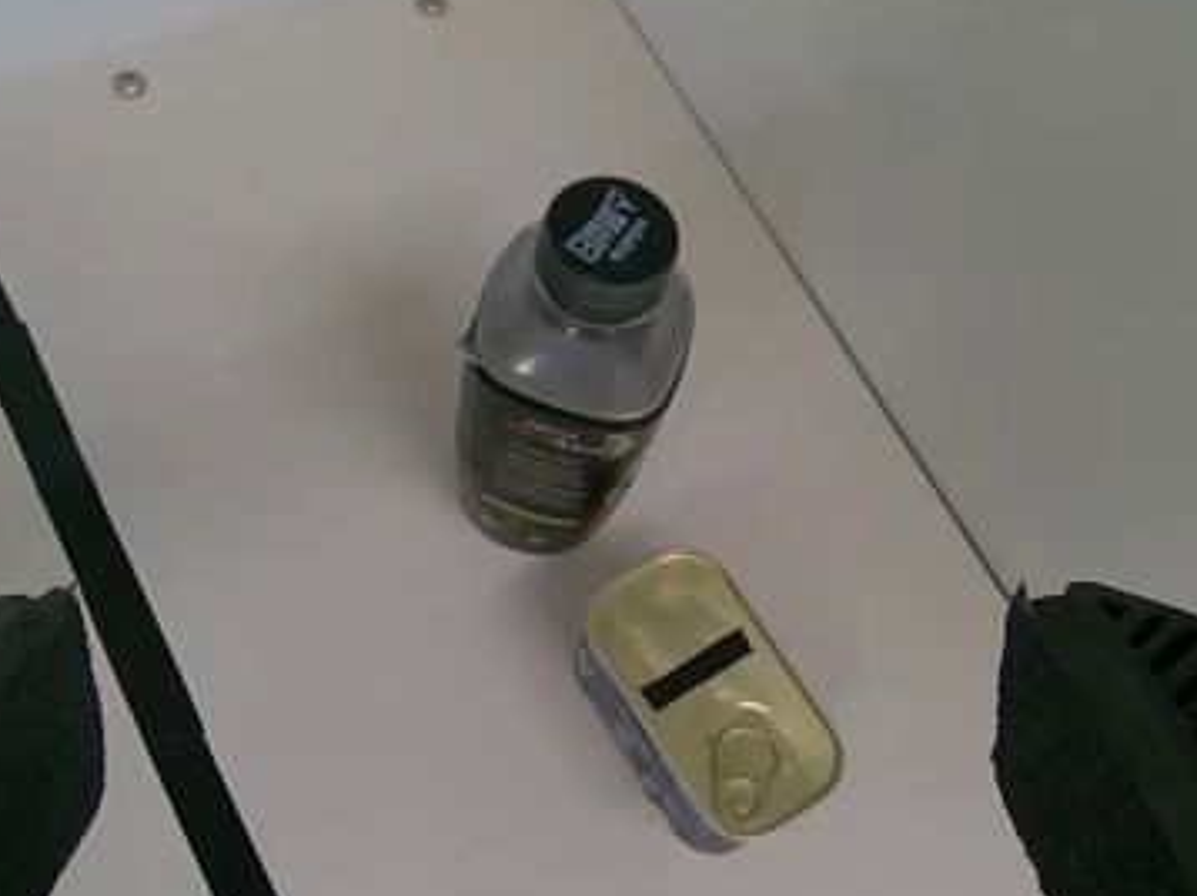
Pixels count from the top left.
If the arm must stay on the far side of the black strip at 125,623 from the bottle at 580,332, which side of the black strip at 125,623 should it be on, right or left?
left
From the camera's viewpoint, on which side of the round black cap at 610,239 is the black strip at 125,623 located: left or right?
left
